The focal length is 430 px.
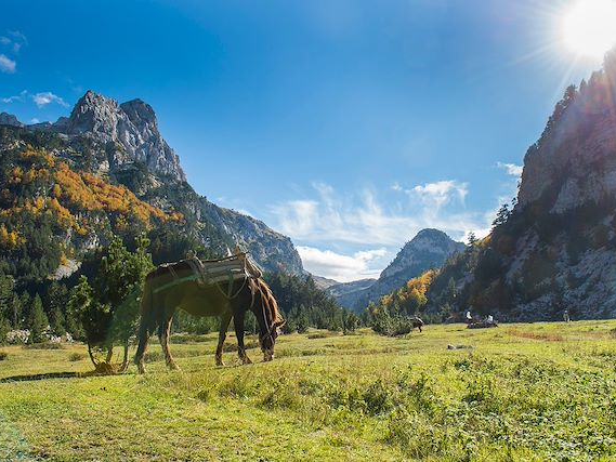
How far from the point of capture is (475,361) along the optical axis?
791 inches

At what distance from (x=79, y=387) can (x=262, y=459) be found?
827 centimetres

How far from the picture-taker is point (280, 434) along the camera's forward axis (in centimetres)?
970

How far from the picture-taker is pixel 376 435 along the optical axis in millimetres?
10314

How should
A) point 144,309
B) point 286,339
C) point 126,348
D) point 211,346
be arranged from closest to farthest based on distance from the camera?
point 144,309 < point 126,348 < point 211,346 < point 286,339

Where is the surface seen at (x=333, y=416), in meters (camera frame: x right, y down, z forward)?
(0.69, 4.92, 11.42)

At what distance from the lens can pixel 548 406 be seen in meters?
12.4

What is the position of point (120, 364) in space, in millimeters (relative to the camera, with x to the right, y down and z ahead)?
(-12612, 8991, 29004)

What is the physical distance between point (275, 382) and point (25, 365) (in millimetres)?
33228

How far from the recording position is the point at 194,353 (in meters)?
40.0

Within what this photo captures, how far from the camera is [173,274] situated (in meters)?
19.4

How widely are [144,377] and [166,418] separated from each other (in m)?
5.92

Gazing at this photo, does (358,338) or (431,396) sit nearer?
(431,396)

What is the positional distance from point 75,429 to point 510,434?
965 cm

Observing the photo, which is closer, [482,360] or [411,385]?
[411,385]

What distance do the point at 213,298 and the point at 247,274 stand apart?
1.95 m

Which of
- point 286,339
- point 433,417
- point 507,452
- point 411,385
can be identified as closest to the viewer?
point 507,452

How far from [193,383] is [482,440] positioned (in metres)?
8.57

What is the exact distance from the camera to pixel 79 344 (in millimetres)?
74020

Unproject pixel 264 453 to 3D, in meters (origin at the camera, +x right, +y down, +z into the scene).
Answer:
(-0.84, 4.35, 8.38)

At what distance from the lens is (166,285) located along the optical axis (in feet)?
63.9

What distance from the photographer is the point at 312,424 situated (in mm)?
10628

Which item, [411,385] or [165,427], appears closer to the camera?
[165,427]
